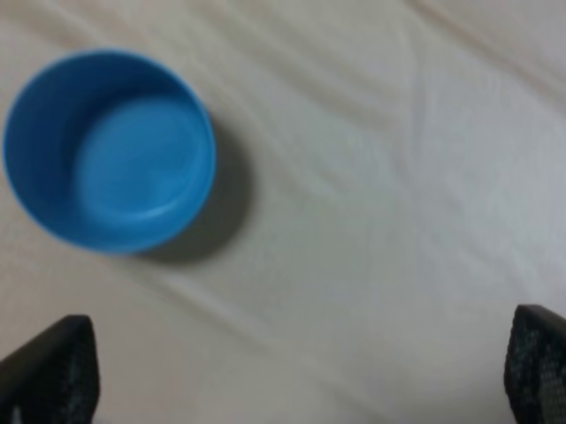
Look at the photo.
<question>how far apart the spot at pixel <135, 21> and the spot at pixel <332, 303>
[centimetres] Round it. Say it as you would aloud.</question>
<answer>twenty-two centimetres</answer>
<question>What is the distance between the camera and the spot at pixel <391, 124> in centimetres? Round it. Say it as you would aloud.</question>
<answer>thirty-six centimetres</answer>
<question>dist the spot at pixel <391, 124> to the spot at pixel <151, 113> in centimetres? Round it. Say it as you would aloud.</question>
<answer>sixteen centimetres</answer>
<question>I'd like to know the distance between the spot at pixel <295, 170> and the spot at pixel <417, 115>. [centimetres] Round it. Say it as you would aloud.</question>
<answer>nine centimetres</answer>
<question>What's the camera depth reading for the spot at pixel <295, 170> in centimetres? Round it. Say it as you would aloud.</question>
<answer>thirty-six centimetres</answer>
